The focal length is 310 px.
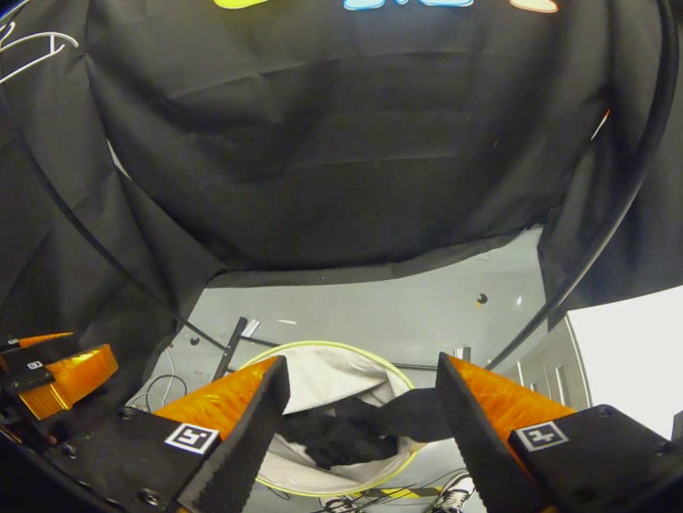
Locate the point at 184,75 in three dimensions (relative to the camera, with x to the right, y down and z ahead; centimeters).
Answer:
(-46.0, -55.9, 61.4)

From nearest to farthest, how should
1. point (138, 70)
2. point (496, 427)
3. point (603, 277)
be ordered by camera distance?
point (496, 427), point (138, 70), point (603, 277)

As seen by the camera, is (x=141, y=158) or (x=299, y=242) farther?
(x=299, y=242)

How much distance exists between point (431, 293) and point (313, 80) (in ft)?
3.181

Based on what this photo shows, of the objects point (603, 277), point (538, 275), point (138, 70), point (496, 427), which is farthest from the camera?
point (538, 275)

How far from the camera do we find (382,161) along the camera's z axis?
85.9cm

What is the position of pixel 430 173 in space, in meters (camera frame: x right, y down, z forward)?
(0.283, -0.295, 0.890)

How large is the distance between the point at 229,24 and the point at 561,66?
0.949 metres

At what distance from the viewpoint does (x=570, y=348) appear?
36.5 centimetres

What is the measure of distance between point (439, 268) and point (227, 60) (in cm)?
116.7

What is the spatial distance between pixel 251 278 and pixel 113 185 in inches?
30.55

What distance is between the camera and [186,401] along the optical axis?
0.316ft

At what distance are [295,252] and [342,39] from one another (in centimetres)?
89.3

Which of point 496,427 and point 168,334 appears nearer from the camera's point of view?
point 496,427

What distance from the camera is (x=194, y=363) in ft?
3.509

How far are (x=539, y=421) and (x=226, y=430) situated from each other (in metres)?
0.106

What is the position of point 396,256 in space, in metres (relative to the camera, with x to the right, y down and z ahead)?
(0.228, -0.001, 1.241)

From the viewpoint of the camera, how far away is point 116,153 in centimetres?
79.3

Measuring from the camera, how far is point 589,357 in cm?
32.4

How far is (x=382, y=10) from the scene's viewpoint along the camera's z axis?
1.603 feet

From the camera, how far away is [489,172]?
2.885ft

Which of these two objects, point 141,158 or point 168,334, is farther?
point 168,334

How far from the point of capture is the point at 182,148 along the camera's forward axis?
2.658 feet
